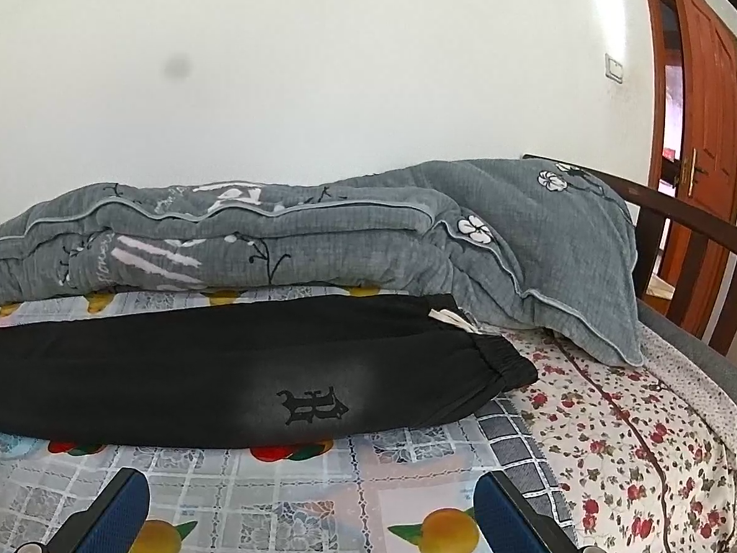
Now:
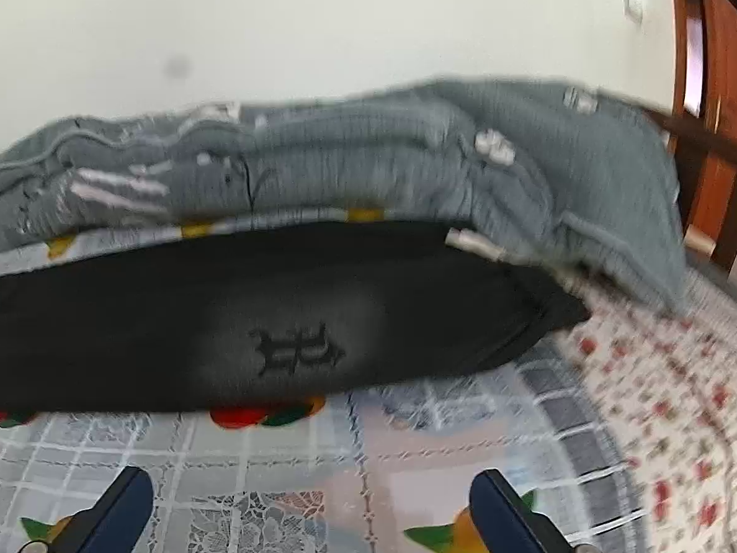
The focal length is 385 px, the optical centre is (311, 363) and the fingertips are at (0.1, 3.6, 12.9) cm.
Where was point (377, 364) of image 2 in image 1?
[371, 417]
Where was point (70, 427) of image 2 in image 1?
[137, 457]
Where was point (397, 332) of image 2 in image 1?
[385, 394]
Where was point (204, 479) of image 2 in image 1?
[250, 494]
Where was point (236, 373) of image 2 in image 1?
[269, 422]
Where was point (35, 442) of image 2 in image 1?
[106, 467]
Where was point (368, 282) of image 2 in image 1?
[366, 354]
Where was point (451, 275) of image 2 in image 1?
[429, 348]
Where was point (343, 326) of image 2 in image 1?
[346, 388]
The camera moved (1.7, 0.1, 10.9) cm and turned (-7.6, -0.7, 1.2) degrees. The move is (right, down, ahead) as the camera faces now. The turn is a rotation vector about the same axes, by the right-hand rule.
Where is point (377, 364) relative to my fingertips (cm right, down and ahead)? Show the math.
Same point in image 1: (371, 417)
Lens distortion: small
Without the rotation = (371, 417) rotated by (7.6, 0.7, -1.2) degrees = (376, 364)
Shift in x = 376 - 377 = -1 px, too small to triangulate
Estimated depth ~ 27.3 cm
Right of the camera = (x - centre x) * depth / focal length = (377 - 311) * 27.3 / 385 = 4.7 cm
Down from the camera = (y - centre y) * depth / focal length = (364 - 363) * 27.3 / 385 = 0.1 cm
From the fingertips = (right, down, depth) - fingertips = (4.7, 0.1, 27.3) - (0.1, 3.6, 12.9) = (4.6, -3.5, 14.4) cm
Between the fingers? no
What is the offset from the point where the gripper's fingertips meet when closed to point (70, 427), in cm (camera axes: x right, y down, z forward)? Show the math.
Same point in image 1: (137, 457)
Lens distortion: too large to triangulate
Estimated depth ~ 25.3 cm
Right of the camera ~ -18.7 cm
Down from the camera ~ 5.0 cm
From the fingertips = (right, down, depth) - fingertips = (-18.7, 5.0, 25.3) - (0.1, 3.6, 12.9) = (-18.8, 1.4, 12.4) cm
Between the fingers? no
